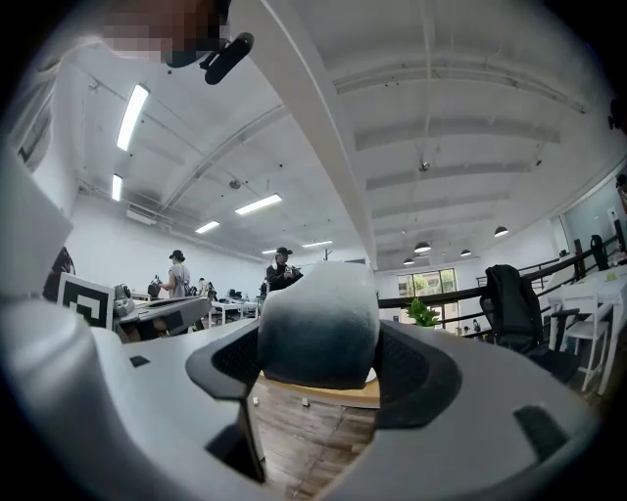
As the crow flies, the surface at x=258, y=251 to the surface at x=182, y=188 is 14.8 feet.
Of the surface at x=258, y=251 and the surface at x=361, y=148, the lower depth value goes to the surface at x=361, y=148.
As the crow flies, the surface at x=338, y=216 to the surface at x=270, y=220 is 8.3 feet.
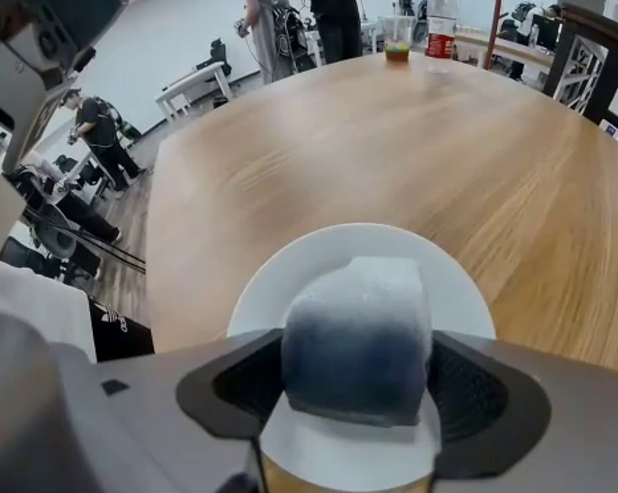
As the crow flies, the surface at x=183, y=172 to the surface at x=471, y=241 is 1.3 feet.
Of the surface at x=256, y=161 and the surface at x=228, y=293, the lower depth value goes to the surface at x=228, y=293.
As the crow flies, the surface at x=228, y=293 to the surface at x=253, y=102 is 1.4 feet.
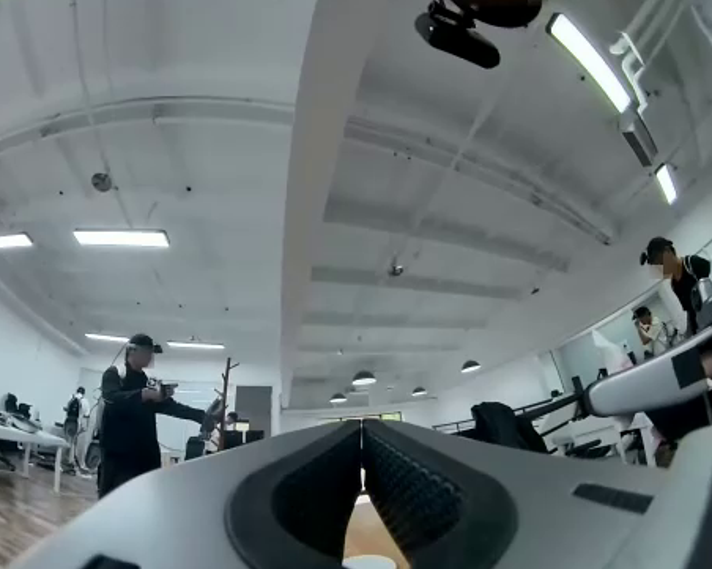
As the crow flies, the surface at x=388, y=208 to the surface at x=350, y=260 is 4.0 feet.
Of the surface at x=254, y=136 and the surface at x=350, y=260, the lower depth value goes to the surface at x=254, y=136.
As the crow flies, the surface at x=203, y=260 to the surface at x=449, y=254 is 14.0 feet.
